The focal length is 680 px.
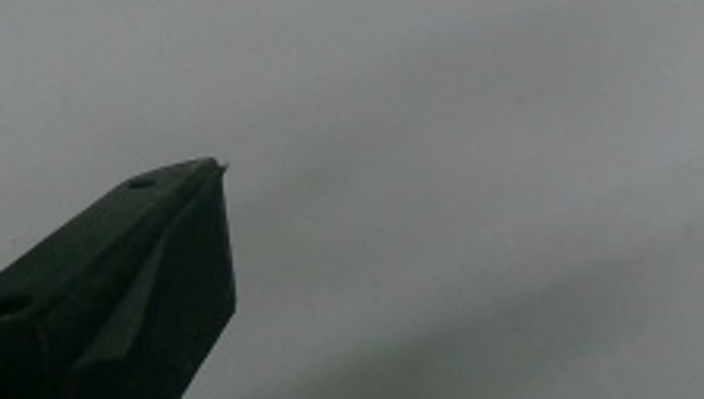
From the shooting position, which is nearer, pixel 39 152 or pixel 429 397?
pixel 429 397

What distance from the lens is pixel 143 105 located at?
0.154 meters

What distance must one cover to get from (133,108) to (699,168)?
121 millimetres

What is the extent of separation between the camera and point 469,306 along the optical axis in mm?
135

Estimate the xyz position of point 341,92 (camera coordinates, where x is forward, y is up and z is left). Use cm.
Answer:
(14.9, 2.3, 0.2)

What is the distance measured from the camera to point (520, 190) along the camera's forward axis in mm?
139

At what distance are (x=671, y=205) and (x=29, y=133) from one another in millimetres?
135

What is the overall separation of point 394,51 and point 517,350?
69mm

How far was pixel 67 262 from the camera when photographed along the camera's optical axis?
0.072 metres

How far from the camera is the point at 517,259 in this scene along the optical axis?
5.33 inches

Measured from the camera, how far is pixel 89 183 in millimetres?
151

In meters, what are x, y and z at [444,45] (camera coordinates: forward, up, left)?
(0.149, 0.034, -0.021)

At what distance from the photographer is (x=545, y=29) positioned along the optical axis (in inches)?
5.77

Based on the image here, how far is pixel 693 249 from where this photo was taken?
0.429ft

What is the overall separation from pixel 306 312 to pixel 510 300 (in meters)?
0.040

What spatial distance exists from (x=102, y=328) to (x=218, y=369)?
0.070 meters

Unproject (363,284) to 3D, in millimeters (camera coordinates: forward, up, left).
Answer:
(139, -17, -3)

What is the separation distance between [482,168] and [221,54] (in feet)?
0.204

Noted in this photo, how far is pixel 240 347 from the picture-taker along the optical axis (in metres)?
0.139
